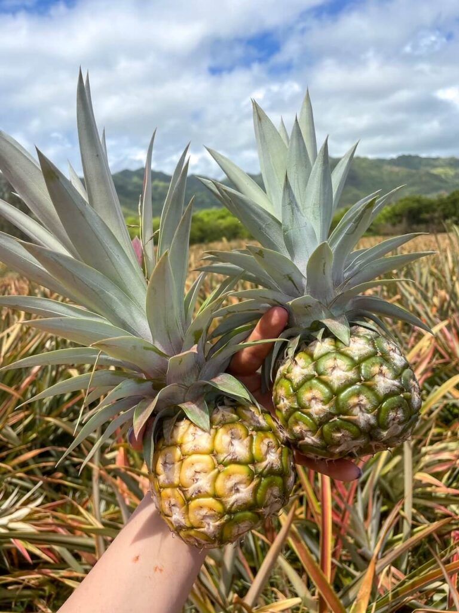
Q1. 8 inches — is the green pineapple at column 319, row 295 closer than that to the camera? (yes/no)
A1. no

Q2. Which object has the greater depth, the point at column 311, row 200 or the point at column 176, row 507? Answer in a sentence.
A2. The farther one is the point at column 311, row 200.

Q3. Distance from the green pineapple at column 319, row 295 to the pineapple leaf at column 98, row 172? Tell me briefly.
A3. Approximately 7.2 inches.

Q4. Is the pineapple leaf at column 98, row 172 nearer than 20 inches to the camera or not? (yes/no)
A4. yes

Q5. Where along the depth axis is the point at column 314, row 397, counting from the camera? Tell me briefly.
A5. Maybe 16.0 inches.

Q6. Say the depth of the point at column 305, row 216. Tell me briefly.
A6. Depth: 18.0 inches.

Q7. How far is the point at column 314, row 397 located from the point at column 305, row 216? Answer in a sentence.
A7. I get 5.6 inches.

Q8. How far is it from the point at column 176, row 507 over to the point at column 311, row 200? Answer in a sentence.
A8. It comes to 9.7 inches.

